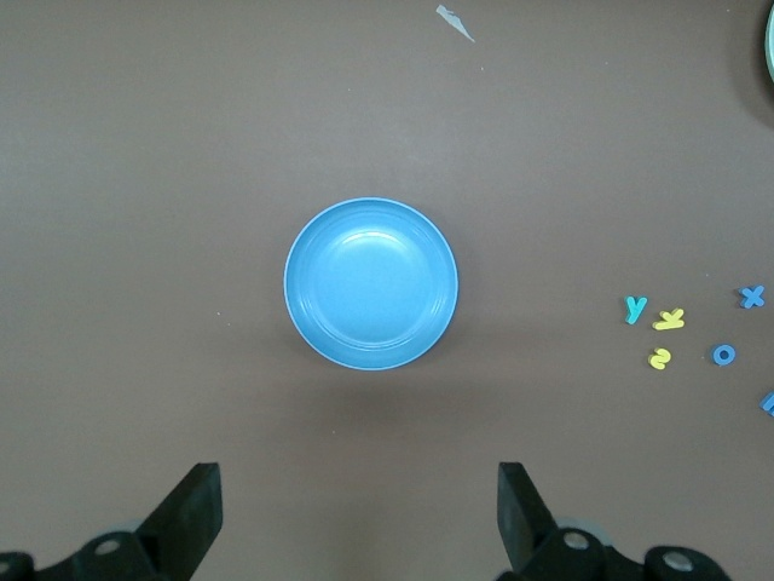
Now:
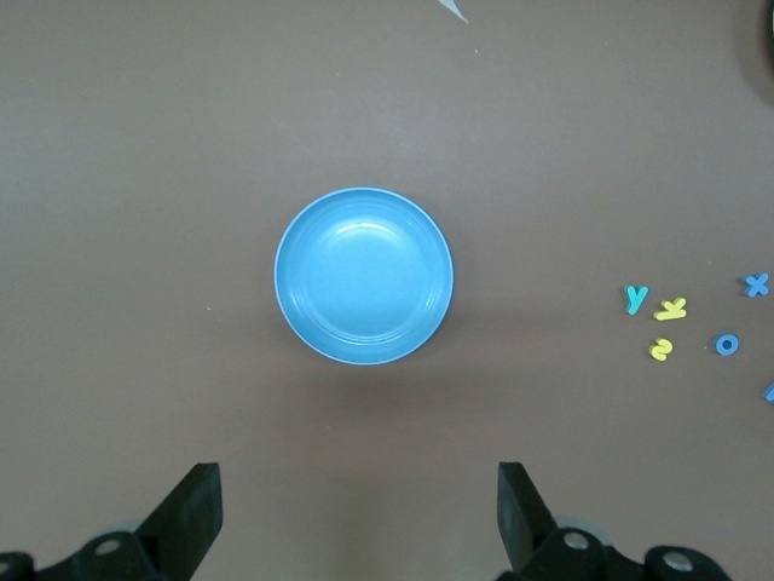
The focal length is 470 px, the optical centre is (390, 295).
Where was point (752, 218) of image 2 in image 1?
[748, 232]
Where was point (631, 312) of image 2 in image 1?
[631, 322]
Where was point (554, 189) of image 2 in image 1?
[556, 201]
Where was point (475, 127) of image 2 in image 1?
[481, 141]
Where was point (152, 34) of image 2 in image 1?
[171, 48]
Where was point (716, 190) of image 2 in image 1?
[713, 205]
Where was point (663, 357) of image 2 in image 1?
[662, 366]
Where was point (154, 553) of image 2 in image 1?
on the gripper
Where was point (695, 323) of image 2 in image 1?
[693, 334]
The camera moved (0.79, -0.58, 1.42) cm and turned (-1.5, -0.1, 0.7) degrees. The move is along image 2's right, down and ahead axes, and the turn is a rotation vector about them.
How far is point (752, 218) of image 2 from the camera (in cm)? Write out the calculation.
In image 1: (748, 232)
Lens distortion: small
Corrected for the turn = (748, 232) rotated by (1.5, 0.1, -0.7) degrees = (750, 215)
Parallax in y = 215 - 218 = -3 px, too small to triangulate
Depth ≈ 51.8 cm
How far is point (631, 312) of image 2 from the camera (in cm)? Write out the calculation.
In image 1: (631, 322)
Lens distortion: small
Corrected for the turn = (631, 322) rotated by (1.5, 0.1, -0.7) degrees = (632, 307)
Parallax in y = 307 - 312 = -5 px, too small to triangulate
Depth ≈ 53.6 cm
